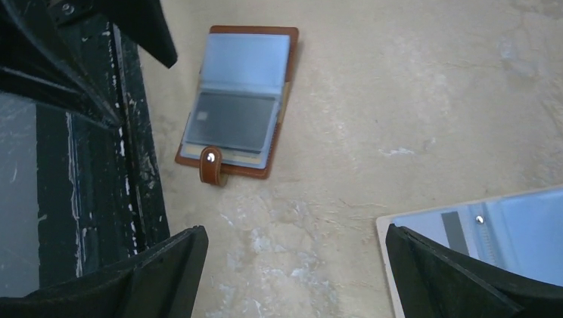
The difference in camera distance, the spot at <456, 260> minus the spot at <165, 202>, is -24.9 centimetres.
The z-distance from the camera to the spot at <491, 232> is 24.1 centimetres.
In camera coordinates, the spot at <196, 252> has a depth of 13.4 centimetres.
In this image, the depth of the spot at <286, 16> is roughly 36.3 centimetres.
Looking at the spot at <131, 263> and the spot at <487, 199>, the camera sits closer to the spot at <131, 263>.
